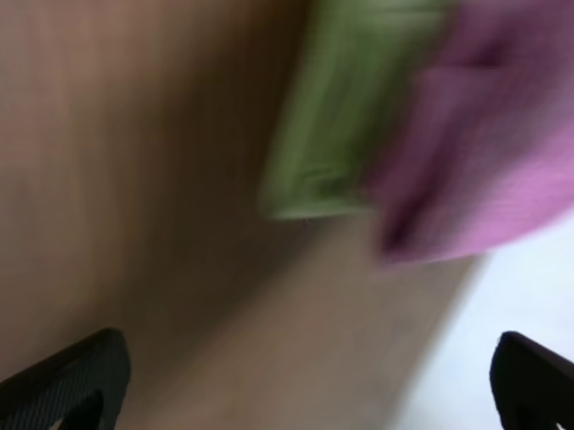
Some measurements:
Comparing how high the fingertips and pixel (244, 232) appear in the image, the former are lower.
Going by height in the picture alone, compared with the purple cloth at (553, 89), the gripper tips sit lower.
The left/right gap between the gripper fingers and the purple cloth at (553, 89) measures 8.2 centimetres right.
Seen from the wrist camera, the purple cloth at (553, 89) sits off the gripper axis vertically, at 5.2 centimetres up.
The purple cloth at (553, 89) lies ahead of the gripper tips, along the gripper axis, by 6.3 centimetres.
